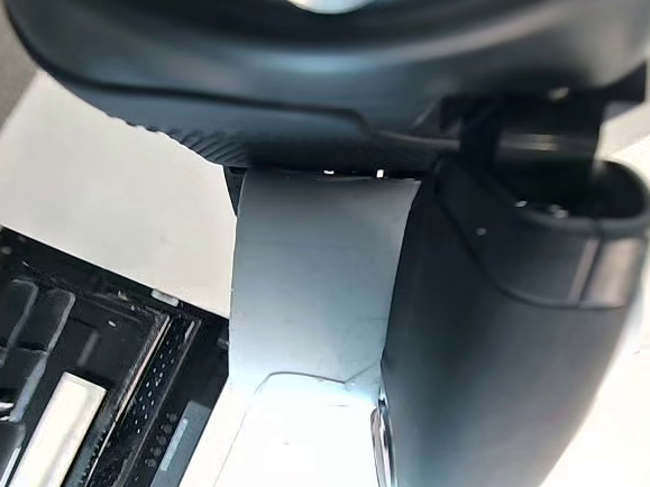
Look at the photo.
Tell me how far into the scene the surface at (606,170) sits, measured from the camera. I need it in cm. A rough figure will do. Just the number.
5
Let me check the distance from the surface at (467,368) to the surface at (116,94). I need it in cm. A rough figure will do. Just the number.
6
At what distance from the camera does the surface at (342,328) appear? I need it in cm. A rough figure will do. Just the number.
7
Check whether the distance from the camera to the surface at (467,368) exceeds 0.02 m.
yes
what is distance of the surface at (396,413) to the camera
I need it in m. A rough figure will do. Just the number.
0.07
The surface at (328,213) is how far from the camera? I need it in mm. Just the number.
79
